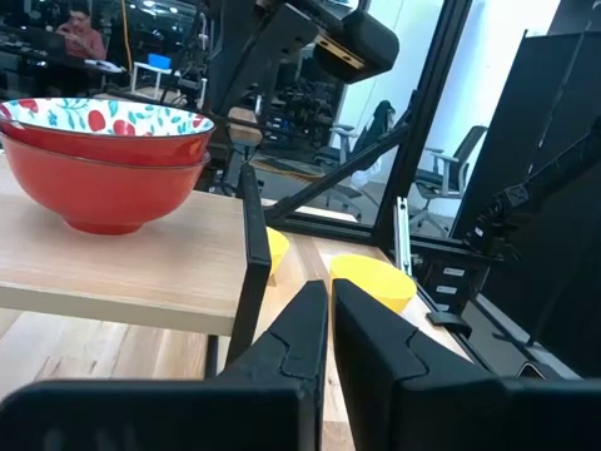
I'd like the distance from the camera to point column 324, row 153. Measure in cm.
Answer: Roughly 341.4 cm from the viewpoint.
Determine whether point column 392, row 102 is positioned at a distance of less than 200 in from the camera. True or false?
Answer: True
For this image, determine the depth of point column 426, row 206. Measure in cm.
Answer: 354.9 cm.
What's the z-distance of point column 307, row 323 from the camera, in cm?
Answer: The camera is 7.7 cm from point column 307, row 323.
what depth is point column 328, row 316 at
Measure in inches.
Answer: I'd estimate 3.6 in.
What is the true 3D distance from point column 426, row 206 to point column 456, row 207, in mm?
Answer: Roughly 248 mm in a straight line.
